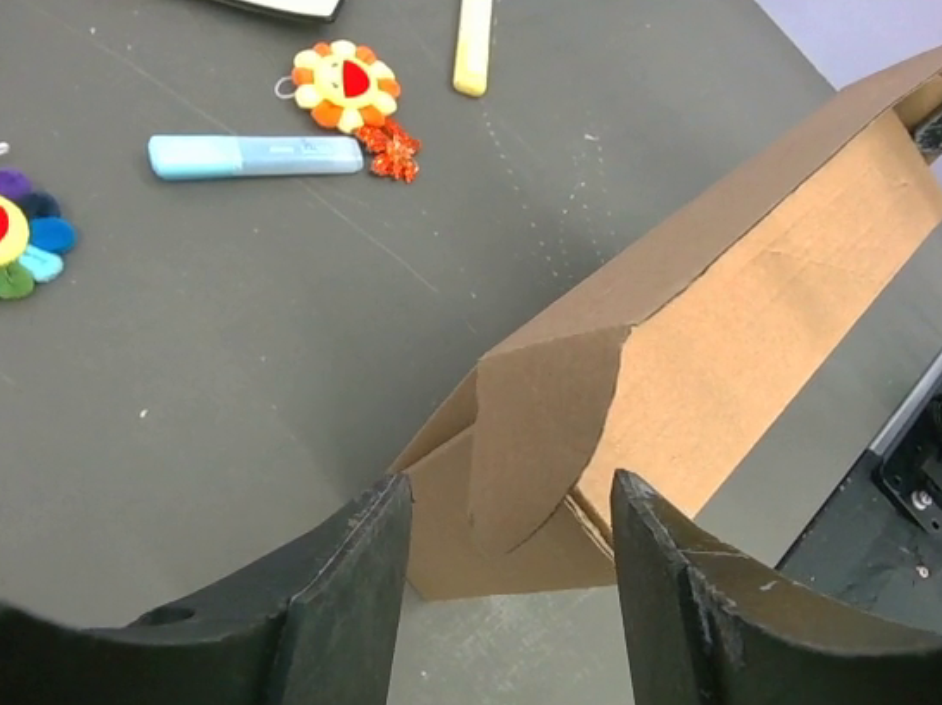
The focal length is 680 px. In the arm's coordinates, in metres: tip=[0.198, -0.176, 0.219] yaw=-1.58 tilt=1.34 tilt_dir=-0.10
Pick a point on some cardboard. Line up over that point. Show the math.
Cardboard: pixel (658, 371)
Going straight down, the gripper lands at: (363, 619)
Error right in the image ≈ 0.057 m
Error up in the image ≈ 0.052 m
Image right, in the arm's axes = (cos(yaw), sin(yaw)) = (cos(-1.58), sin(-1.58)) = (-0.009, -1.000)
Image up, in the arm's axes = (-sin(yaw), cos(yaw)) = (1.000, -0.009)
Move = error right · image right + error up · image up = 0.057 · (-0.009, -1.000) + 0.052 · (1.000, -0.009) = (0.051, -0.057) m
Goal = tip + move = (0.198, -0.176) + (0.051, -0.057) = (0.249, -0.233) m
Distance to move = √(0.051² + (-0.057)²) = 0.076 m
Already lined up (within 0.02 m)? 0.076 ≥ 0.02, so no
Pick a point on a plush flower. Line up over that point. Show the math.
Plush flower: pixel (9, 237)
Going straight down, the gripper lands at: (363, 619)
Error right in the image ≈ -0.187 m
Error up in the image ≈ 0.160 m
Image right, in the arm's axes = (cos(yaw), sin(yaw)) = (cos(-1.58), sin(-1.58)) = (-0.009, -1.000)
Image up, in the arm's axes = (-sin(yaw), cos(yaw)) = (1.000, -0.009)
Move = error right · image right + error up · image up = -0.187 · (-0.009, -1.000) + 0.160 · (1.000, -0.009) = (0.162, 0.186) m
Goal = tip + move = (0.198, -0.176) + (0.162, 0.186) = (0.360, 0.010) m
Distance to move = √(0.162² + 0.186²) = 0.247 m
Already lined up (within 0.02 m)? 0.247 ≥ 0.02, so no
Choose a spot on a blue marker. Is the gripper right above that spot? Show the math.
Blue marker: pixel (178, 155)
Going straight down, the gripper lands at: (363, 619)
Error right in the image ≈ -0.127 m
Error up in the image ≈ 0.231 m
Image right, in the arm's axes = (cos(yaw), sin(yaw)) = (cos(-1.58), sin(-1.58)) = (-0.009, -1.000)
Image up, in the arm's axes = (-sin(yaw), cos(yaw)) = (1.000, -0.009)
Move = error right · image right + error up · image up = -0.127 · (-0.009, -1.000) + 0.231 · (1.000, -0.009) = (0.232, 0.125) m
Goal = tip + move = (0.198, -0.176) + (0.232, 0.125) = (0.430, -0.051) m
Distance to move = √(0.232² + 0.125²) = 0.264 m
Lined up (within 0.02 m)? 0.264 ≥ 0.02, so no
